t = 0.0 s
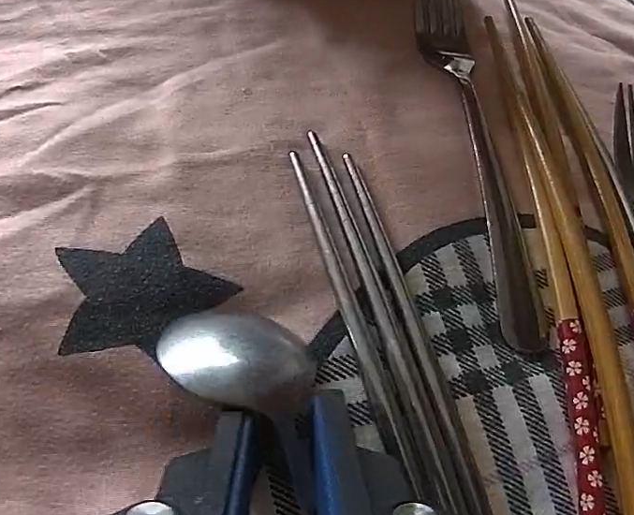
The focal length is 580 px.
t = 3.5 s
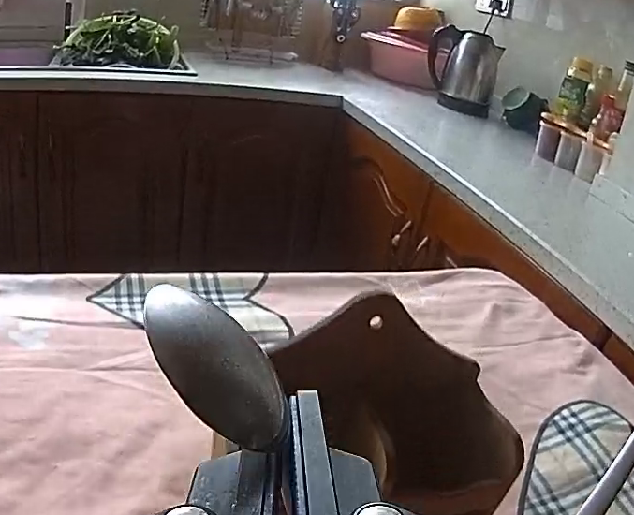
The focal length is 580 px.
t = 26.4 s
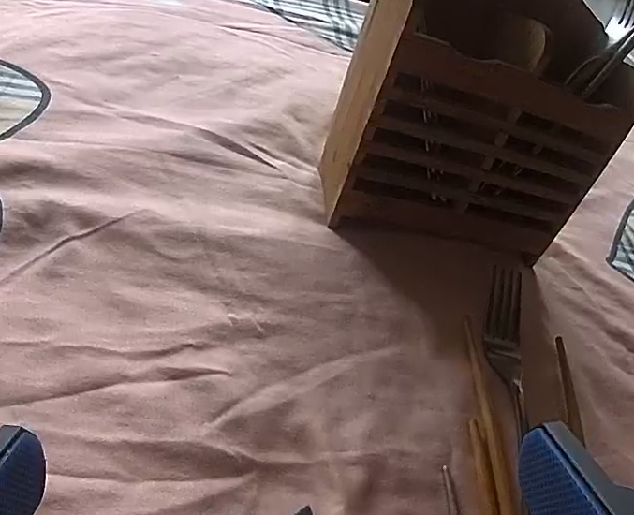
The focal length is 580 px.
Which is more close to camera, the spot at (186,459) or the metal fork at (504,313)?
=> the spot at (186,459)
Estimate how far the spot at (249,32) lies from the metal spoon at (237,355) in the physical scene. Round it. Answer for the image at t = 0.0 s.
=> around 0.14 m
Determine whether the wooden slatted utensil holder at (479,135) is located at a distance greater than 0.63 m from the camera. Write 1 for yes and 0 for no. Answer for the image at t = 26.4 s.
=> 0
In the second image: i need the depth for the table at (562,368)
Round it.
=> around 0.56 m
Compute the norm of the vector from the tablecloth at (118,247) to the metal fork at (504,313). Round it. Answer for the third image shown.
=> around 0.20 m
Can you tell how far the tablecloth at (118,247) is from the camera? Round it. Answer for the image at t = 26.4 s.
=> around 0.25 m
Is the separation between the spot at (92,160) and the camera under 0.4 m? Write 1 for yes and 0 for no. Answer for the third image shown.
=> 1
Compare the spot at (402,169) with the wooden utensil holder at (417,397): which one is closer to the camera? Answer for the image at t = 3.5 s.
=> the wooden utensil holder at (417,397)
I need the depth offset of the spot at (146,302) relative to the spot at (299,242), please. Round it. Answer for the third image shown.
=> around -0.06 m
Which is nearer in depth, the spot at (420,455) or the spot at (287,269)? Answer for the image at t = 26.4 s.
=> the spot at (420,455)
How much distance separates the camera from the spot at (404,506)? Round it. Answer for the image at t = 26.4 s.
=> around 0.21 m
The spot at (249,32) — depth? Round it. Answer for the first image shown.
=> around 0.21 m
